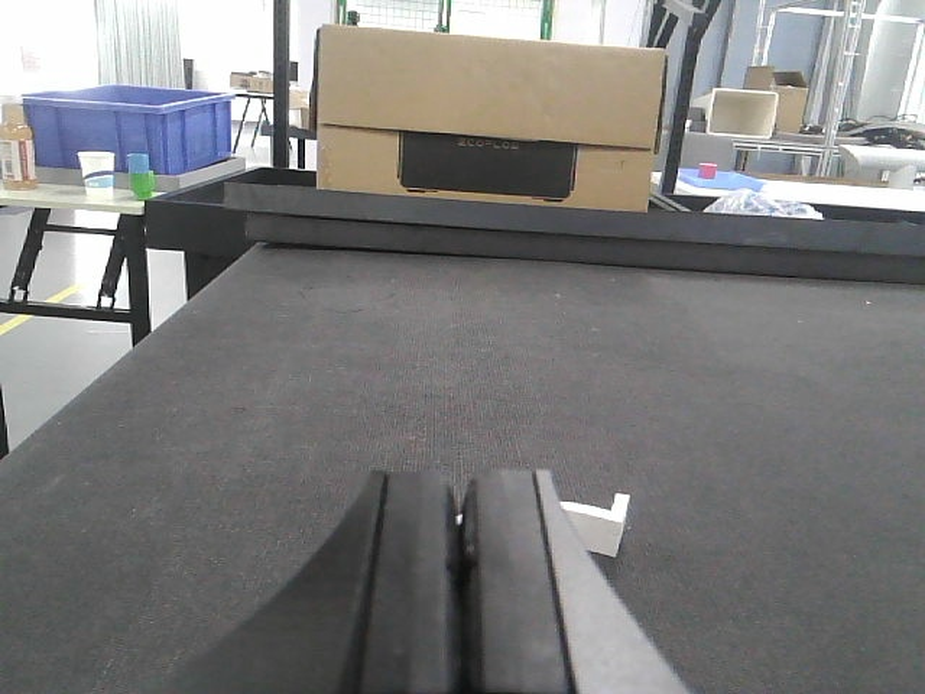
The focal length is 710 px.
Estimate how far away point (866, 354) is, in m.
0.712
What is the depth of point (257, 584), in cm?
34.4
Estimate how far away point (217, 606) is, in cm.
32.8
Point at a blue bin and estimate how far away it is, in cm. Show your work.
Location: (129, 123)
Opposite edges: (28, 123), (230, 135)
Apparent size = √((230 − 28)² + (135 − 123)²) = 202 px
Actual size ≈ 45.7 cm
Depth = focal length × actual size ÷ apparent size = 710 × 45.7 ÷ 202 = 160.6 cm
